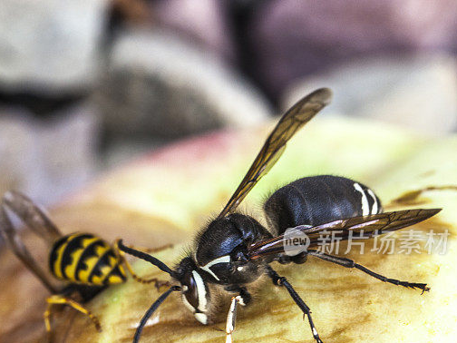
* **camera proximity the pebble at pixel (172, 89) vs the black and white wasp at pixel (271, 243):** black and white wasp
